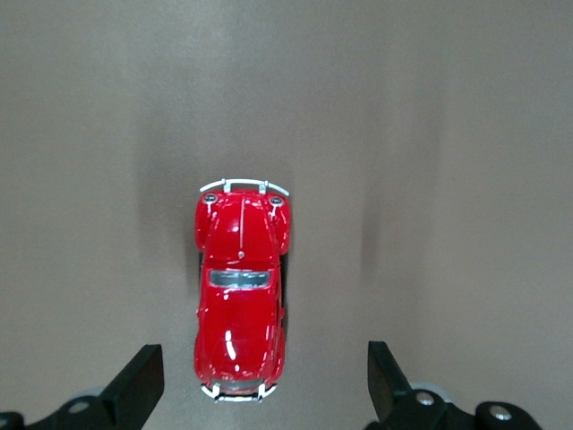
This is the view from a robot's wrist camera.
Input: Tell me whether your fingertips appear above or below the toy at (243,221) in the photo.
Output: below
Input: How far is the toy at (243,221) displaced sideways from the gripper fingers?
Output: left 0.010 m
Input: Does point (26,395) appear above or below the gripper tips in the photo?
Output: below
